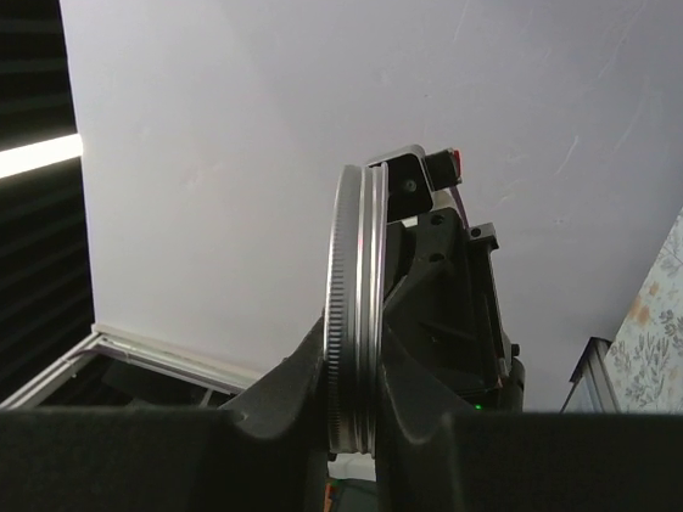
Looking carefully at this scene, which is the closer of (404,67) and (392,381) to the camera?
(392,381)

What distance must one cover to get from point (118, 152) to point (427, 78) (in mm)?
547

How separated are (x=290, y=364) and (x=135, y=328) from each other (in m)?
1.023

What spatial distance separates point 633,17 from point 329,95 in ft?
1.289

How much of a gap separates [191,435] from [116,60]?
0.880 meters

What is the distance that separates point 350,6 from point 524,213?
0.373 meters

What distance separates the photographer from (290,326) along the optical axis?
903 mm

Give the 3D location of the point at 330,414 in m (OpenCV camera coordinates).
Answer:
(-0.002, 0.035, 0.107)

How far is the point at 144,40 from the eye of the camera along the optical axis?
0.746m

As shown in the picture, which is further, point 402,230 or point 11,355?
point 11,355

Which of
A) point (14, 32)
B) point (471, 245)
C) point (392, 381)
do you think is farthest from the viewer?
point (14, 32)

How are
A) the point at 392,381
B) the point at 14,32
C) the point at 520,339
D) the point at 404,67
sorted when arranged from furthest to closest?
the point at 14,32 → the point at 520,339 → the point at 404,67 → the point at 392,381

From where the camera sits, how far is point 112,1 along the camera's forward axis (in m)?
0.735

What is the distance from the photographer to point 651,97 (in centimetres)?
57.8

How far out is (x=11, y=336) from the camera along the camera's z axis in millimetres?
2386

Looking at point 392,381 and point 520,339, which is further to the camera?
point 520,339

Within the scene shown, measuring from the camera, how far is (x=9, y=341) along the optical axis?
7.753 ft

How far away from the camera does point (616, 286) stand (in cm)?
68.9

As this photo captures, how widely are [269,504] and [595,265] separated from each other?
0.736 metres

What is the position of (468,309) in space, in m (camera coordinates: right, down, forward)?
(0.065, 0.028, 0.244)

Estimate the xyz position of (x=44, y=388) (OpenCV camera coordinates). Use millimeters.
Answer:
(-541, 242, 877)

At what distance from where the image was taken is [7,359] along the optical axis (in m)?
2.407

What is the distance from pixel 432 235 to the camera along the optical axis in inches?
10.33
